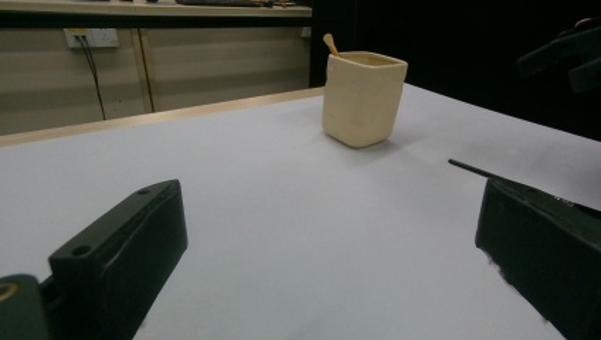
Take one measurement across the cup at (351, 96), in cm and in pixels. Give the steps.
Real size ≈ 9.7 cm
Edge pixels: (325, 91), (397, 107)
Size in pixels = √((397 - 325)² + (107 - 91)²) = 74 px
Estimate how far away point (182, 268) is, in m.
0.23
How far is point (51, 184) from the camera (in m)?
0.30
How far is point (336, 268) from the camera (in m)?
0.23
